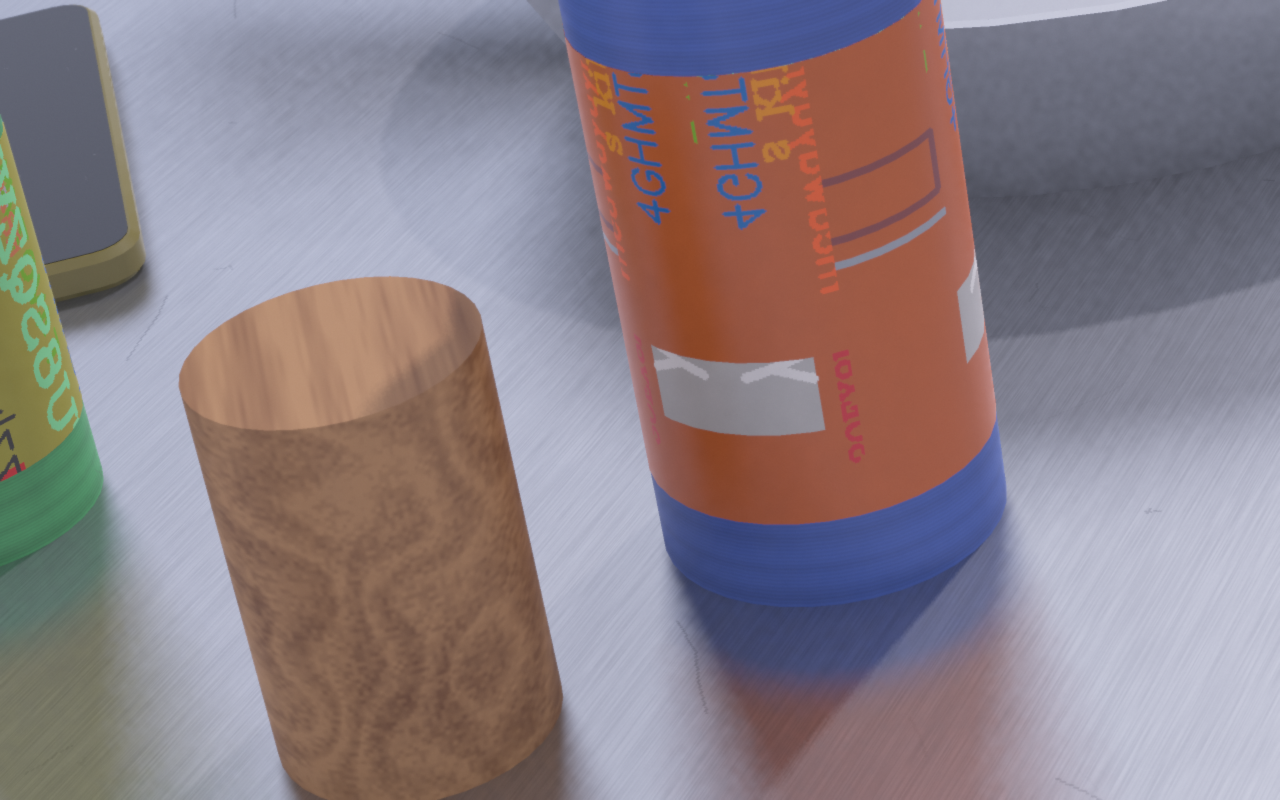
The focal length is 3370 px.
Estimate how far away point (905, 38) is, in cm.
47.8
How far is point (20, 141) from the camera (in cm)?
70.3
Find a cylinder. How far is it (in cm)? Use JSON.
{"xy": [375, 537], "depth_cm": 46.4}
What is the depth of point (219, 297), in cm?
64.1
